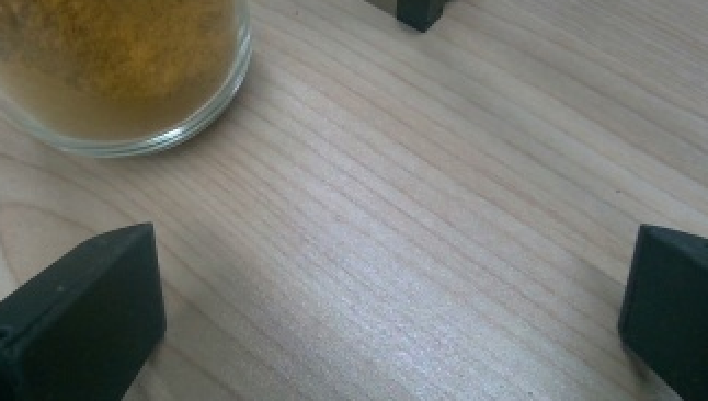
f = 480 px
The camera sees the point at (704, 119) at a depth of 66 mm.
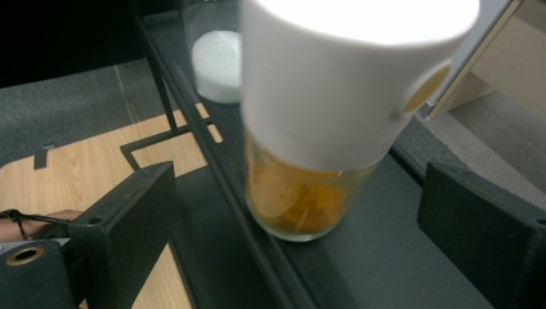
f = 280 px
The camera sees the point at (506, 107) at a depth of 1833 mm.
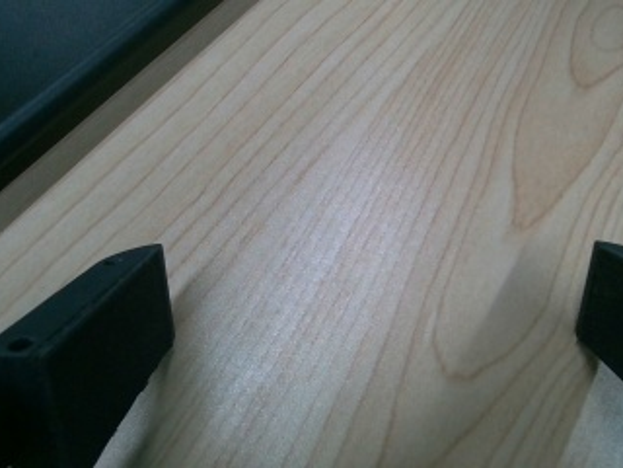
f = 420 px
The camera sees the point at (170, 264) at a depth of 116 mm.
